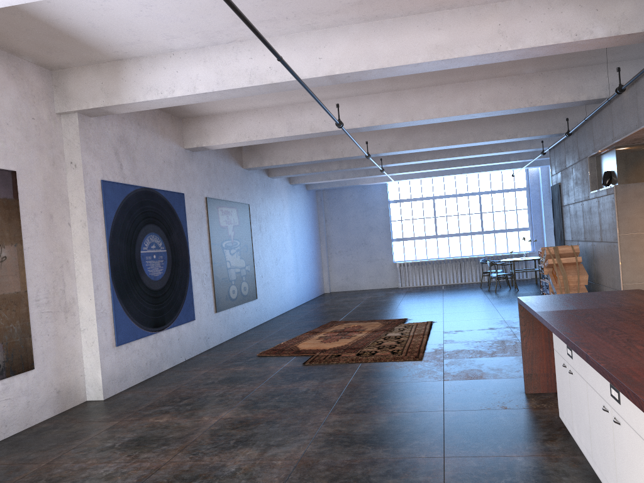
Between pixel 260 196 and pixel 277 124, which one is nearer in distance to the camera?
pixel 277 124

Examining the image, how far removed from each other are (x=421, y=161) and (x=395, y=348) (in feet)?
21.1

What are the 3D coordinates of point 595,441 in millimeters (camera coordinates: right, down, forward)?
(1497, 1121, 3331)

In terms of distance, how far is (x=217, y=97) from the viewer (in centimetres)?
653

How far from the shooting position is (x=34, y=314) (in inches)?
237

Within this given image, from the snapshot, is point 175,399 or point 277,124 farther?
point 277,124

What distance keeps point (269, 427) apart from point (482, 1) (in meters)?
4.68

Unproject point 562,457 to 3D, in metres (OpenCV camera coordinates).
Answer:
(1.53, 1.44, 3.93)

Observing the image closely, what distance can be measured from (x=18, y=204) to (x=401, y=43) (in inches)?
173

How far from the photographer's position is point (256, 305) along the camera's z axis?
1237 cm

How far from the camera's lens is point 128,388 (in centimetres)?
720

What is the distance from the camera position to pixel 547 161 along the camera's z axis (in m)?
16.6

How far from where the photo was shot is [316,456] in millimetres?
4336

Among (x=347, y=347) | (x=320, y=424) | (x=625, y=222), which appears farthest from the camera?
(x=347, y=347)

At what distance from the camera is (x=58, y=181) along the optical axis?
21.6 feet

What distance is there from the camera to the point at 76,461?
4688mm

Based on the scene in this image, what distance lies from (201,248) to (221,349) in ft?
5.91

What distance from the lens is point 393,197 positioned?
1914cm

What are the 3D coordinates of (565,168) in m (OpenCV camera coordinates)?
(4.24, -1.64, 10.75)

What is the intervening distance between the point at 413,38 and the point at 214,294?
19.9 ft

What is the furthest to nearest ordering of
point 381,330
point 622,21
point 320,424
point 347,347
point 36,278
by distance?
point 381,330
point 347,347
point 36,278
point 622,21
point 320,424

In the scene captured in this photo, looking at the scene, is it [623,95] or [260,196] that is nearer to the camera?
[623,95]

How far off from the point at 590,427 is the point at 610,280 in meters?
5.55
